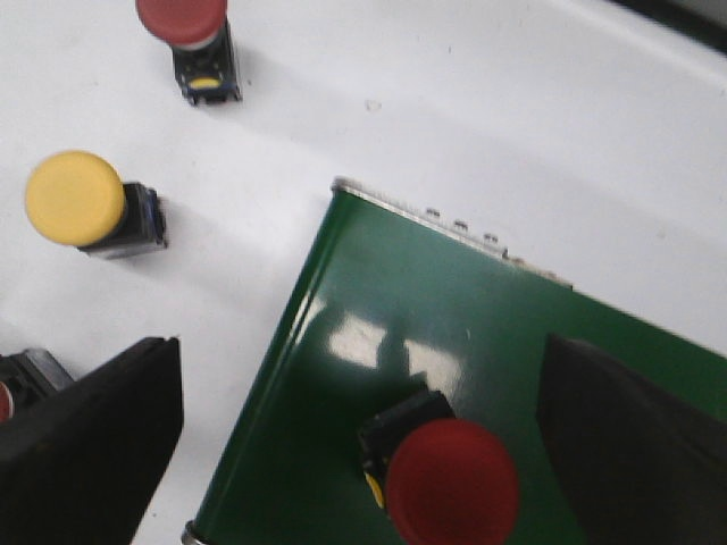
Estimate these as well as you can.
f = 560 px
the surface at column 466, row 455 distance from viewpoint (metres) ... 0.15
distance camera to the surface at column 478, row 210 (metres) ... 0.31
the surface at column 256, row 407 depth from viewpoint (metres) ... 0.23
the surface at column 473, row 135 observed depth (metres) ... 0.32
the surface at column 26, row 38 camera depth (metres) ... 0.31
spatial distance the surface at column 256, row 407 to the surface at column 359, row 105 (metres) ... 0.18
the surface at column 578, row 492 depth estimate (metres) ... 0.09
